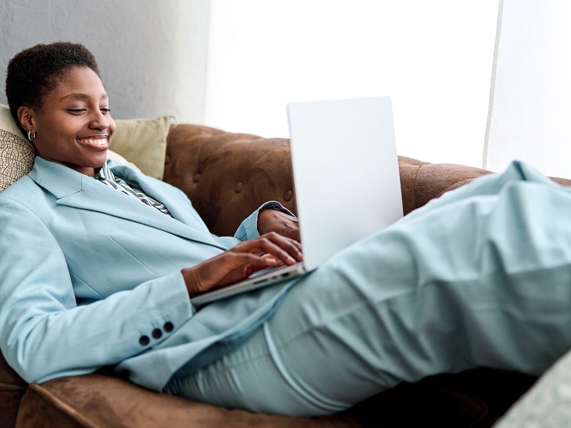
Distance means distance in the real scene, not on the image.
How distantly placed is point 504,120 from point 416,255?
3.62ft

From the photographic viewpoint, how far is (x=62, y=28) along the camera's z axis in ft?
7.14

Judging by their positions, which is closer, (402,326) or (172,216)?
(402,326)

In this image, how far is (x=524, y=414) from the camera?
23.2 inches

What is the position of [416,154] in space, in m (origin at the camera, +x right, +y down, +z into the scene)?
(0.43, -0.19, 1.97)

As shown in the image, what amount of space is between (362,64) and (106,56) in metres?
1.01

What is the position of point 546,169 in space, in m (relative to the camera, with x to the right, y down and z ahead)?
(0.70, -0.12, 1.65)

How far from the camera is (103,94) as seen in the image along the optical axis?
1.40 m

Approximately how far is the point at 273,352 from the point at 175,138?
129 cm

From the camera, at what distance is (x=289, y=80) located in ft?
7.80

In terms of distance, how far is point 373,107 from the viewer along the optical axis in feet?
3.40

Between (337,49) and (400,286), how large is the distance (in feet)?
5.25

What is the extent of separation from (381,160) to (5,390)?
2.46ft

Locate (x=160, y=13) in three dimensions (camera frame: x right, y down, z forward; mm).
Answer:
(-531, -851, 2517)

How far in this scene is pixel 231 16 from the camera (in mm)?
2615

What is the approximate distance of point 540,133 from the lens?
64.5 inches

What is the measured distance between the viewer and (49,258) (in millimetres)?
1069

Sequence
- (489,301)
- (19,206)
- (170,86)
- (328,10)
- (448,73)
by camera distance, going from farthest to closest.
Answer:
(170,86), (328,10), (448,73), (19,206), (489,301)

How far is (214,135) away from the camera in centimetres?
193

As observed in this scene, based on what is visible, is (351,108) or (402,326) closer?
(402,326)

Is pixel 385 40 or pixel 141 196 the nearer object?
pixel 141 196

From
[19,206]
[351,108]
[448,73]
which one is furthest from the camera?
[448,73]

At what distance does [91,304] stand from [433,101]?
4.32 feet
